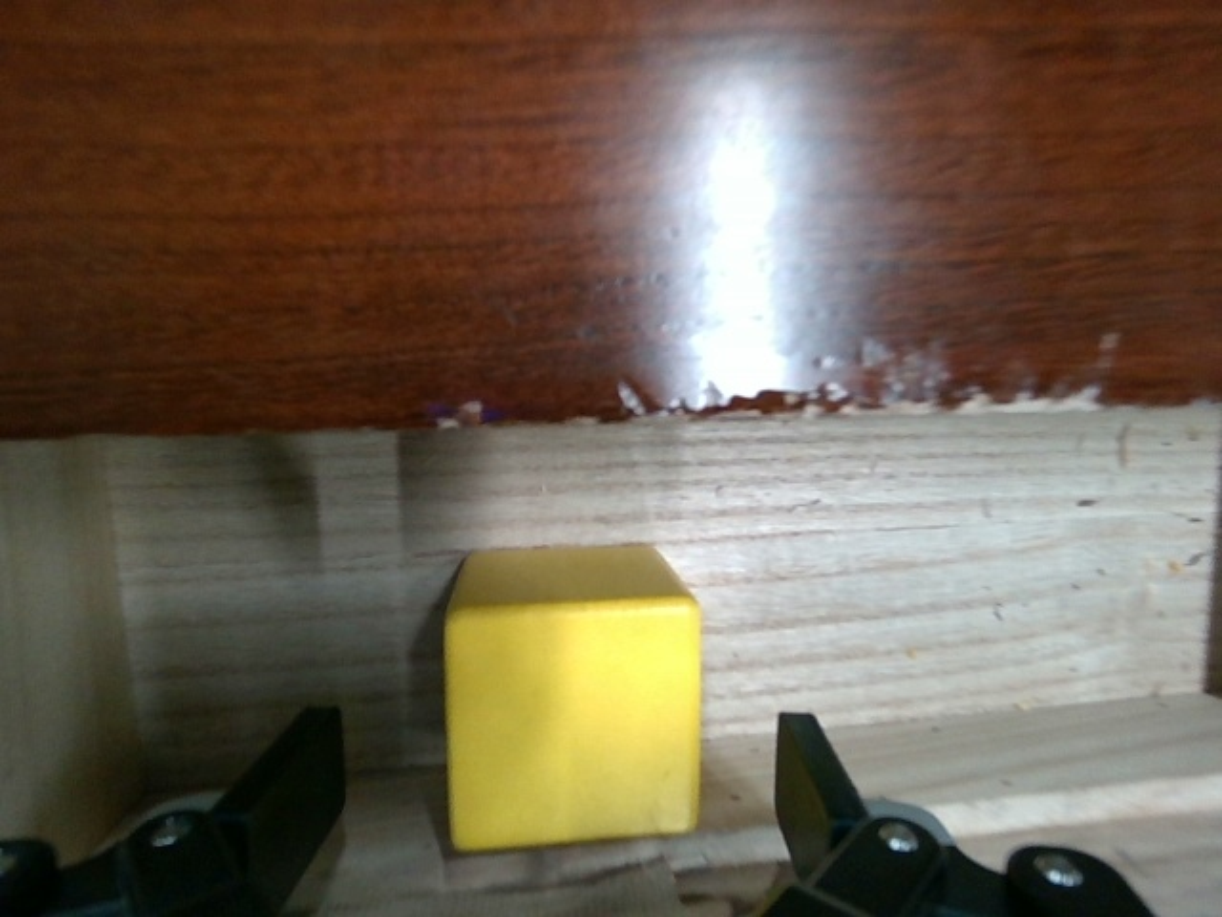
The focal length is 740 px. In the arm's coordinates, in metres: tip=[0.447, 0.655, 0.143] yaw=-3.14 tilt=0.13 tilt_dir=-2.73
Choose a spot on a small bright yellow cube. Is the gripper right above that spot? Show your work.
Small bright yellow cube: at (571, 692)
Spot straight below the gripper: (567, 730)
Offset right in the image ≈ 0.001 m
Offset up in the image ≈ 0.014 m
Image right, in the arm's axes = (cos(yaw), sin(yaw)) = (cos(-3.14), sin(-3.14)) = (-1.000, -0.002)
Image up, in the arm's axes = (-sin(yaw), cos(yaw)) = (0.002, -1.000)
Move = offset right · image right + offset up · image up = 0.001 · (-1.000, -0.002) + 0.014 · (0.002, -1.000) = (-0.001, -0.014) m
Goal = tip + move = (0.447, 0.655) + (-0.001, -0.014) = (0.446, 0.641) m
Length of the move = √((-0.001)² + (-0.014)²) = 0.014 m
Lined up (within 0.02 m)? 0.014 < 0.02, so yes
